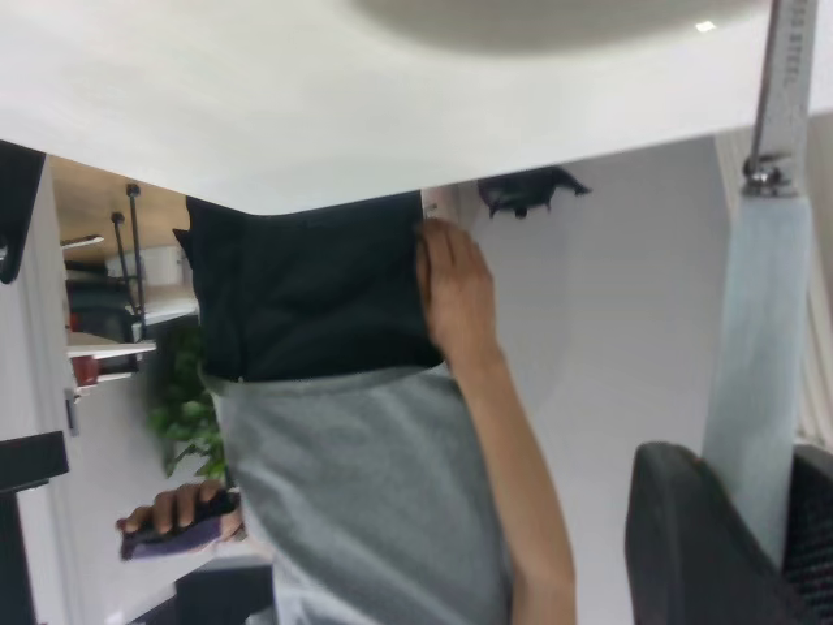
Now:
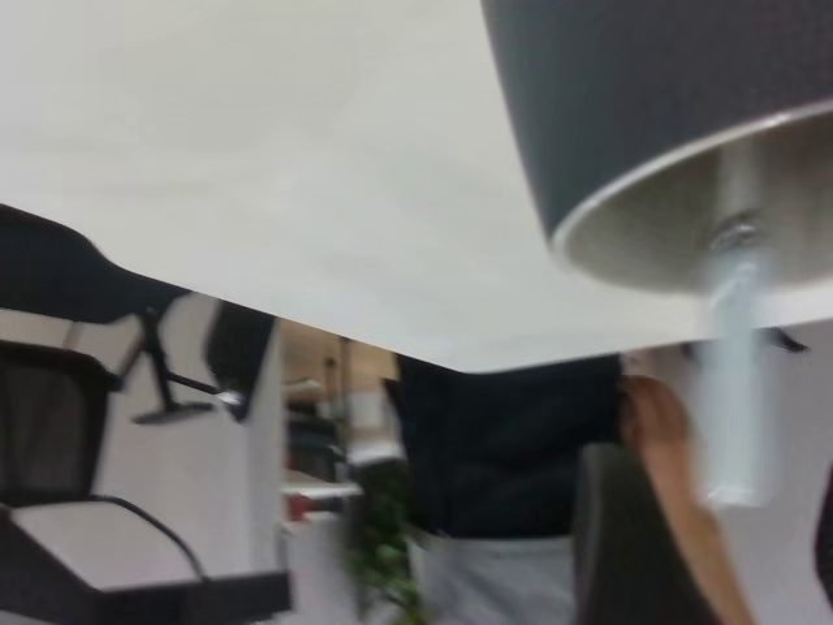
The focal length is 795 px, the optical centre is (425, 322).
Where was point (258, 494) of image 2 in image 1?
[40, 358]
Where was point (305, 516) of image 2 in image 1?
[98, 379]
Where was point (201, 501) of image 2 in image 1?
out of view
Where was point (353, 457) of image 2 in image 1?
[150, 317]
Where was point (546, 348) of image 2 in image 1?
[338, 183]
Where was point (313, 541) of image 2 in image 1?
[106, 401]
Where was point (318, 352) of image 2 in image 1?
[102, 206]
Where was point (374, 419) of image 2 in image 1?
[170, 276]
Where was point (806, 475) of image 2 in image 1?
[584, 309]
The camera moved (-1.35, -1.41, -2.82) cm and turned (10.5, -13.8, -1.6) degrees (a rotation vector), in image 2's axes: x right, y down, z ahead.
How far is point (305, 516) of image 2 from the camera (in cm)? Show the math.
Match in image 1: (98, 379)
Lens distortion: small
With the camera's turn undone = (98, 379) rotated by (-10.5, 13.8, 1.6) degrees = (296, 515)
Disparity in x = 296 - 305 = -9 px, too small to triangulate
Estimated depth ≈ 271.7 cm
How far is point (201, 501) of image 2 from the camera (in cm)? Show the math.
Match in image 1: out of view, so can't triangulate
Estimated depth ≈ 207.8 cm
